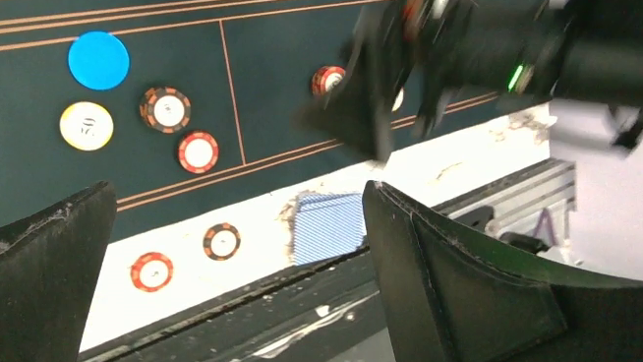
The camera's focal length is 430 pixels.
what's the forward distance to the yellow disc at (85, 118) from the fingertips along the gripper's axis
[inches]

6.4 inches forward.

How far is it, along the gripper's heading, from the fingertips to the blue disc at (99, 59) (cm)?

That'd be 20.8 centimeters.

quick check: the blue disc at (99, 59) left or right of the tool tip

Left.

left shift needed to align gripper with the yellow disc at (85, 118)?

yes

